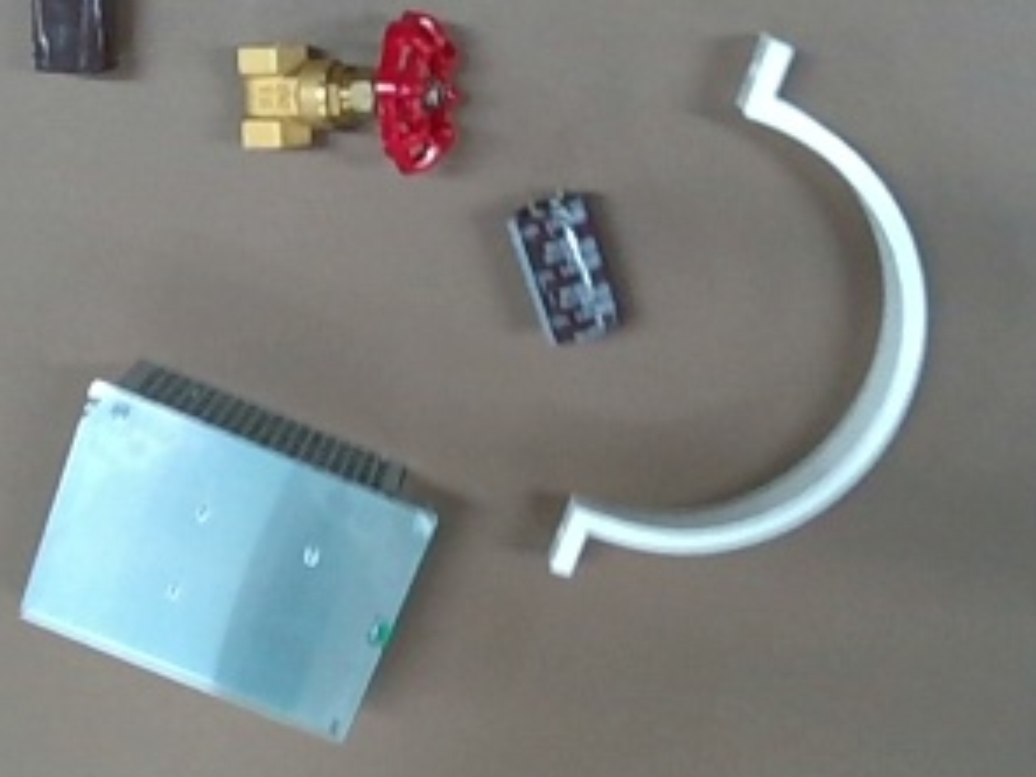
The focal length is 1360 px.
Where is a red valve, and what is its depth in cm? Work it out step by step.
Pixel: (418, 96)
Endpoints: (418, 12), (418, 173)
Apparent span = 173 - 12 = 161 px
Real span ≈ 5.1 cm
Distance = focal length · real span / apparent span = 1360 · 5.1 / 161 = 43.1 cm
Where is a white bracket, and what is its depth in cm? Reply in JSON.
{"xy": [806, 491], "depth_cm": 47.3}
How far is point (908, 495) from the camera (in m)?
0.494
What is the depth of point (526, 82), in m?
0.467
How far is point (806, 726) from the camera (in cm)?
52.4
